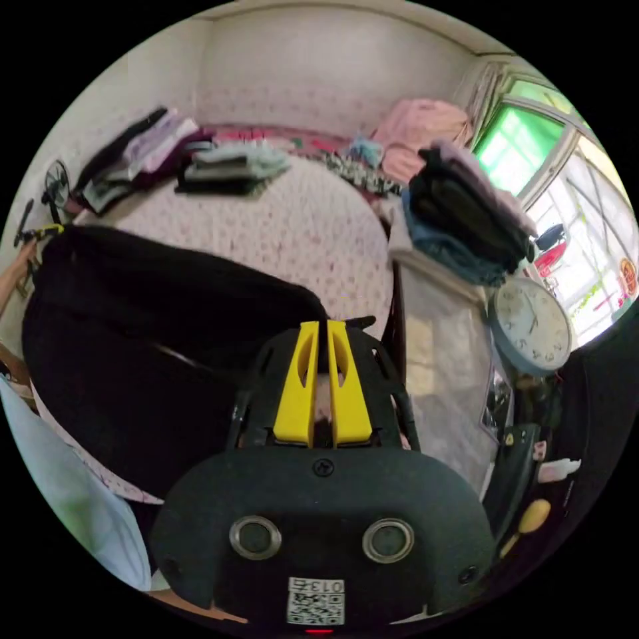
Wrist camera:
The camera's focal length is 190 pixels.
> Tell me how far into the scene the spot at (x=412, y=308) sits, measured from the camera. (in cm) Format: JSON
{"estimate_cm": 34.3}
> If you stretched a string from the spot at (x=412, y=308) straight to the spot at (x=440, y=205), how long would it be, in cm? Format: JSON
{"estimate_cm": 24.0}
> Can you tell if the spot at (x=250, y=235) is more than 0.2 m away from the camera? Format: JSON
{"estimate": true}
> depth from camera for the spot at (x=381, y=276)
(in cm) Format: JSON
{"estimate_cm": 39.4}
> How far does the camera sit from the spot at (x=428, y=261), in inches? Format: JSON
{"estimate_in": 14.7}
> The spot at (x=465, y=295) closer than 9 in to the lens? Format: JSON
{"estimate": false}
